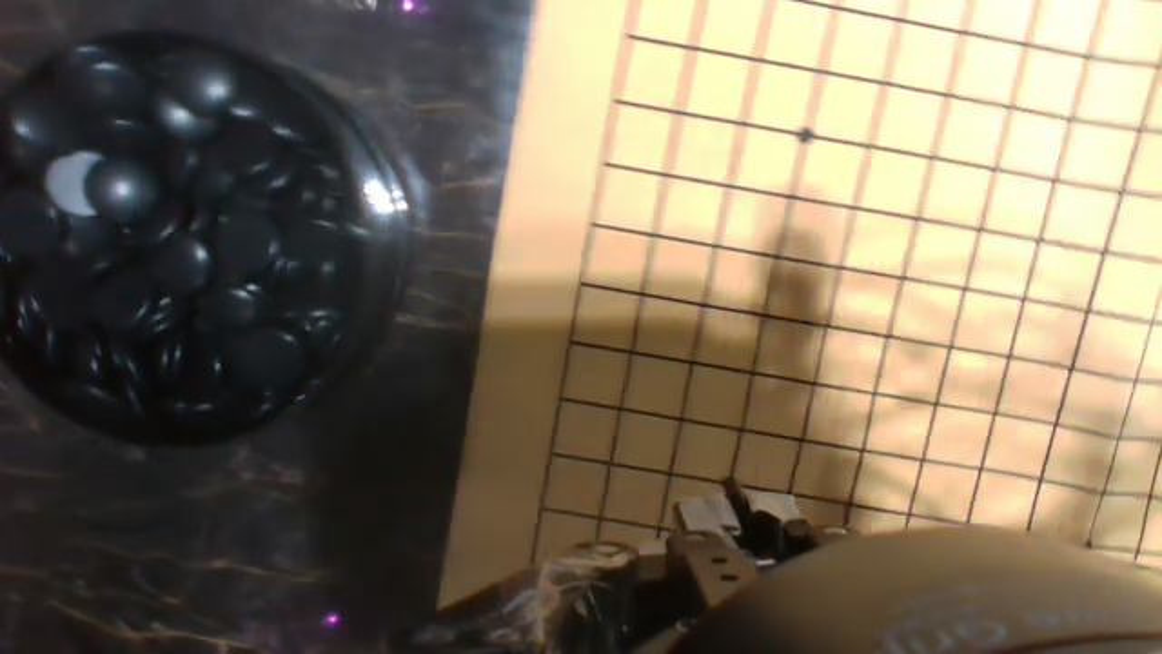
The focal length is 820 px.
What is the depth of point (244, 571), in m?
0.33
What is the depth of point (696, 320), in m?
0.31
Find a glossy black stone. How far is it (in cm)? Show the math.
Position in the image: (122, 184)
Opposite edges: (98, 211), (145, 165)
Span in pixels = √((145 − 98)² + (211 − 165)²) = 66 px
True span ≈ 2.1 cm
Distance = focal length × true span / span in pixels = 820 × 2.1 / 66 = 26.1 cm
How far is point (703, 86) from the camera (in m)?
0.30
